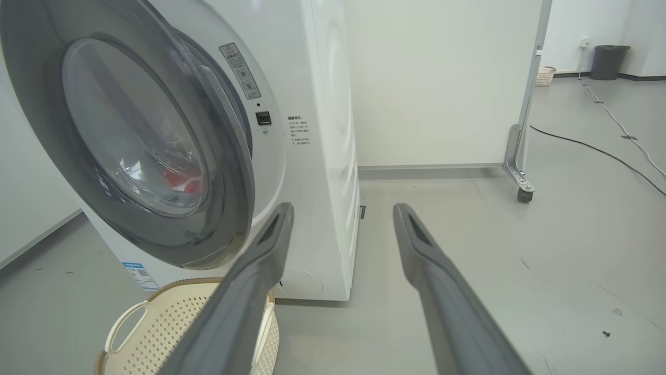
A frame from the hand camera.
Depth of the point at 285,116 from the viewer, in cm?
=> Approximately 38.7 centimeters
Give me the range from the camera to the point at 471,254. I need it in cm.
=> Approximately 73.4 centimeters
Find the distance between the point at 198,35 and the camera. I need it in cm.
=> Approximately 35.7 centimeters
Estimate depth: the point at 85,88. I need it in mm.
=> Approximately 427 millimeters
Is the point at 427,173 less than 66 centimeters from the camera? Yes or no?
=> No
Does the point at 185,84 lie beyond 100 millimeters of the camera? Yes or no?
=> Yes
